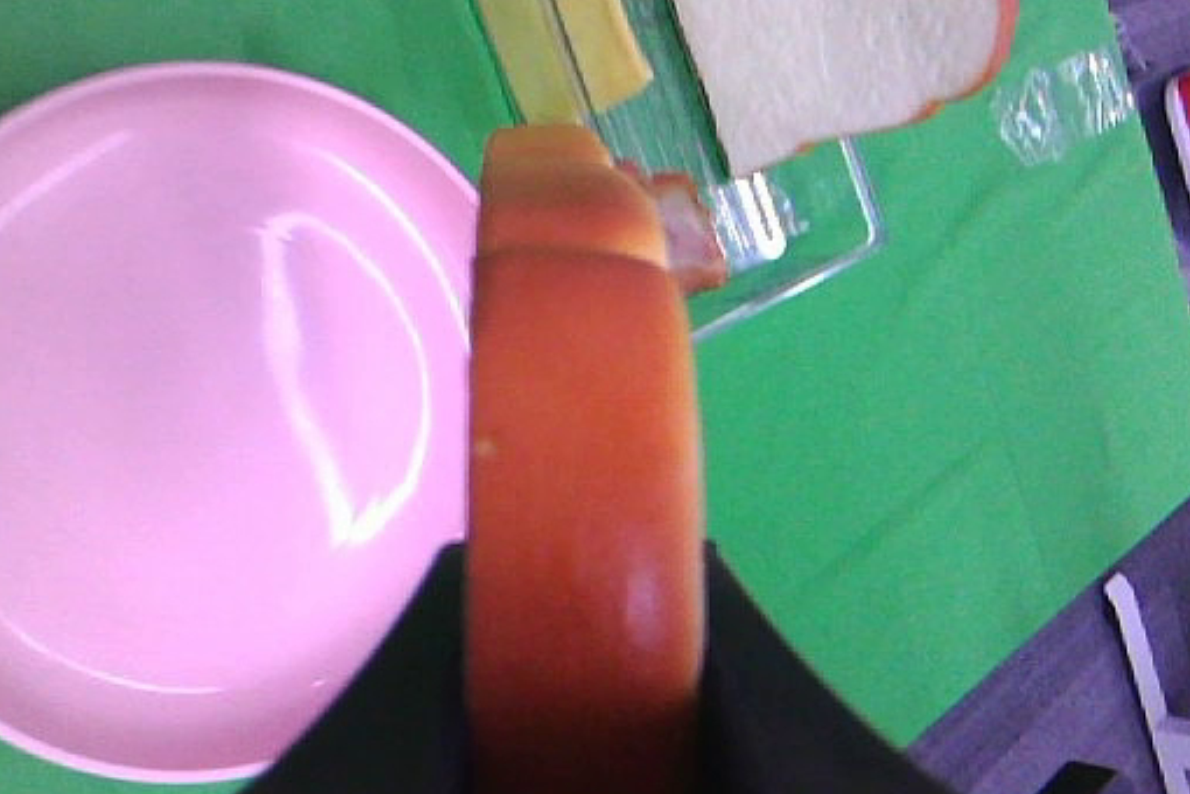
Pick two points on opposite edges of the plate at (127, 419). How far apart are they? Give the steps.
Real size: about 19.4 cm
Edge pixels: (131, 778), (159, 66)
Size in pixels = sqrt((159 - 131)^2 + (778 - 66)^2) = 713 px
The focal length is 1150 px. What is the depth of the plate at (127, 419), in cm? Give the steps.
Depth = focal length * real size / size in pixels = 1150 * 19.4 / 713 = 31.3 cm
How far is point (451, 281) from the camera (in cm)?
39.8
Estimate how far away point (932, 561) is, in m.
0.554
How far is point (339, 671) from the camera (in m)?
0.360
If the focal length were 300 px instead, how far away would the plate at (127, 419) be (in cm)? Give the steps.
Depth = focal length * real size / size in pixels = 300 * 19.4 / 713 = 8.2 cm
